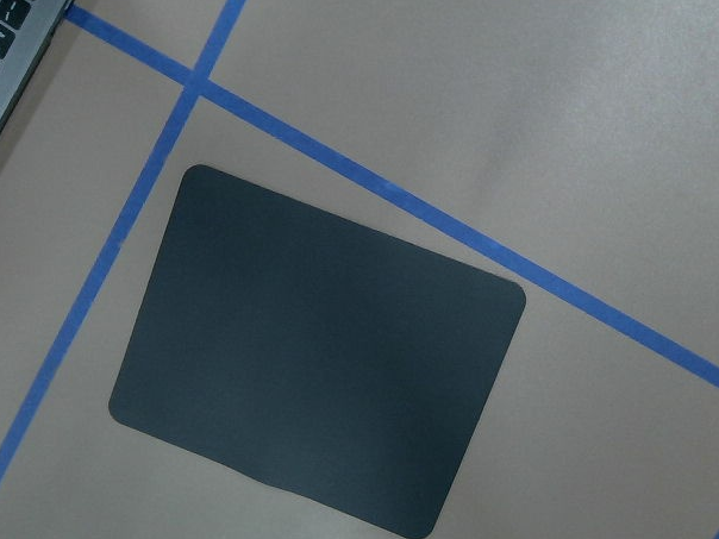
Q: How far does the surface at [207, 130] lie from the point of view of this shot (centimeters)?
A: 31.5
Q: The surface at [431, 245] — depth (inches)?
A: 12.3
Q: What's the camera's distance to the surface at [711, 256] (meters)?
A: 0.302
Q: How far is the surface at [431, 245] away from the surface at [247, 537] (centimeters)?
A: 21.0
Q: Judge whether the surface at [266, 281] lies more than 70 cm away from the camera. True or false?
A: False
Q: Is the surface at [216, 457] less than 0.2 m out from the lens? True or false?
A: False
